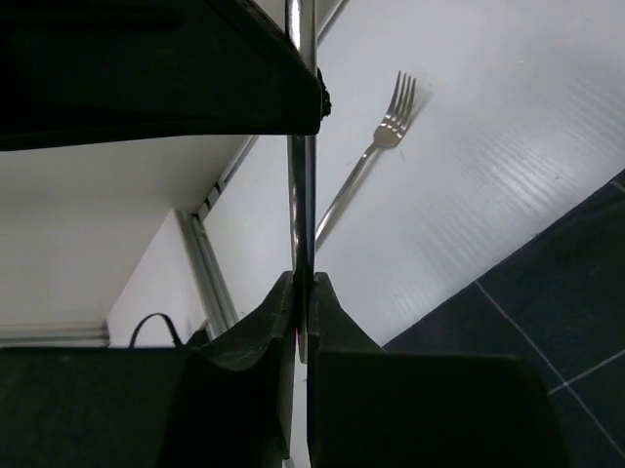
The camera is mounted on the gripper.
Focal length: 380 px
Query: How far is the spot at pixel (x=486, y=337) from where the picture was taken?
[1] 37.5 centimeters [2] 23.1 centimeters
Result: 2
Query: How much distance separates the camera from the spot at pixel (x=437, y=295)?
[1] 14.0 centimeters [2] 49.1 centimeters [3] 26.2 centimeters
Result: 3
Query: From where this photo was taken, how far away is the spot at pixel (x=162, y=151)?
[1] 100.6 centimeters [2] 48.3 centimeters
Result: 2
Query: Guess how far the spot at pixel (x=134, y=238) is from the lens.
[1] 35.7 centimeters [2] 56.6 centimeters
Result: 2
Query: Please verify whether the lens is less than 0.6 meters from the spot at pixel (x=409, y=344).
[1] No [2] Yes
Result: 2
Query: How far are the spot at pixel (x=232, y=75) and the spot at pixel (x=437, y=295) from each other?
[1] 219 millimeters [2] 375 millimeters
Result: 1
